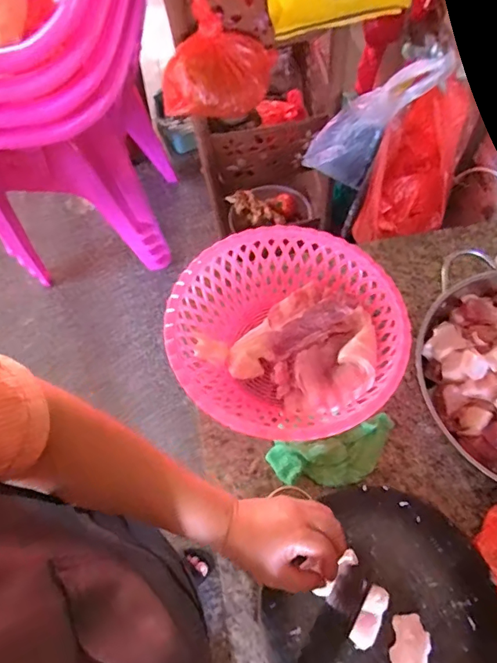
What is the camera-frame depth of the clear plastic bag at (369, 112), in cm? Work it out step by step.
Opposite edges: (450, 51), (343, 184)
Physical size across the line of sight ≈ 29.9 cm
Size in the image = √((450 − 343)² + (184 − 51)²) = 171 px
Focal length ≈ 470 px
Depth = focal length × physical size / size in the image = 470 × 29.9 / 171 = 82.2 cm
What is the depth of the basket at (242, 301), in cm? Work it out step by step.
Opposite edges: (162, 333), (412, 333)
Physical size across the line of sight ≈ 34.3 cm
Size in the image = 412 − 162 = 250 px
Depth = focal length × physical size / size in the image = 470 × 34.3 / 250 = 64.5 cm
